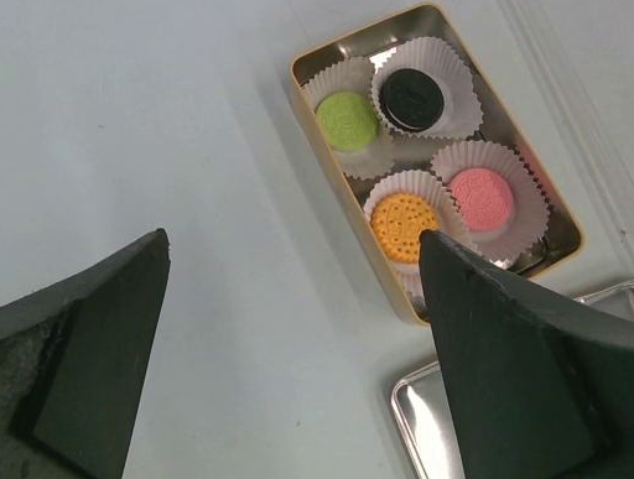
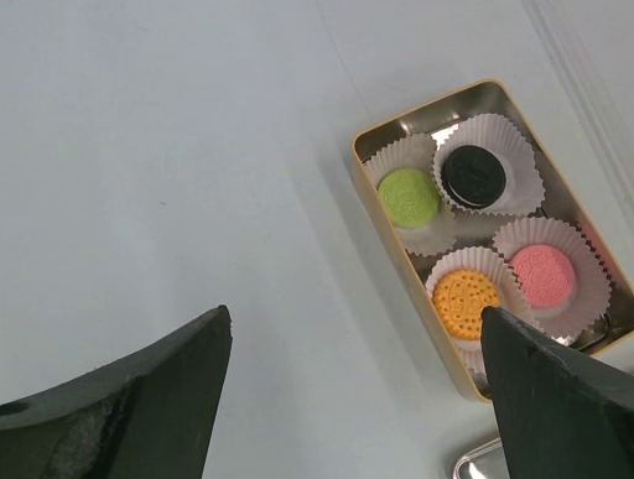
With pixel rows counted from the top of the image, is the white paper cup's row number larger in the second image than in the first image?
yes
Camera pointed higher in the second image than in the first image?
yes
